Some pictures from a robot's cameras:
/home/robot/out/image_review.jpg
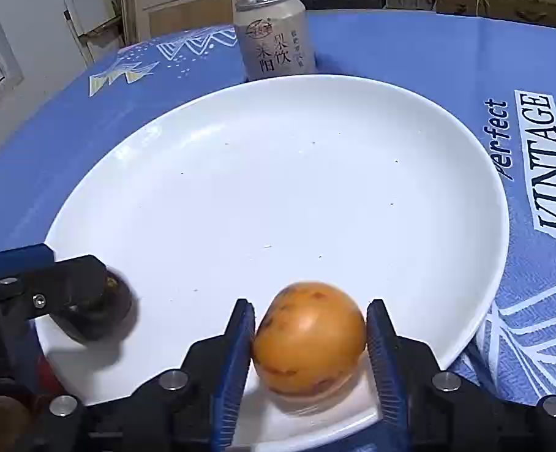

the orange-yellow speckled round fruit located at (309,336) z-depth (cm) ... 10
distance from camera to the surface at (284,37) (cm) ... 29
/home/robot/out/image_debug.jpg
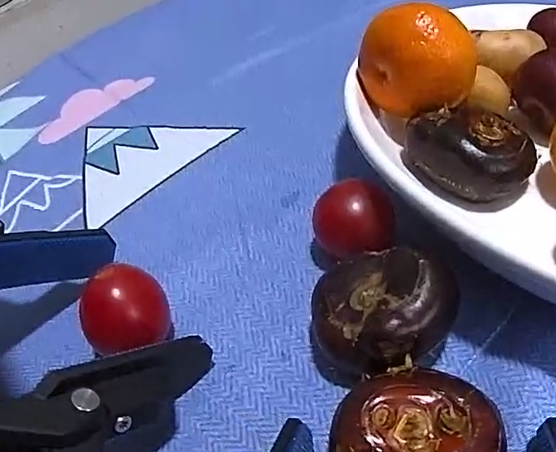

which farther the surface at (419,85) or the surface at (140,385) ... surface at (419,85)
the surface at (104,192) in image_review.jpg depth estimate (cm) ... 24
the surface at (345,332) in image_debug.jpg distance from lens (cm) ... 13
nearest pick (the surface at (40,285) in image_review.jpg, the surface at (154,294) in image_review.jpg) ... surface at (40,285) in image_review.jpg
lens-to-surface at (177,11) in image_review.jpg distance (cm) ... 120
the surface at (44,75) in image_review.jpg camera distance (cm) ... 114
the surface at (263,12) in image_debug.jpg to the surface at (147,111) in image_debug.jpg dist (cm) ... 16
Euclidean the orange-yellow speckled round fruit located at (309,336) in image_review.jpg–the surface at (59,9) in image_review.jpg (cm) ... 156
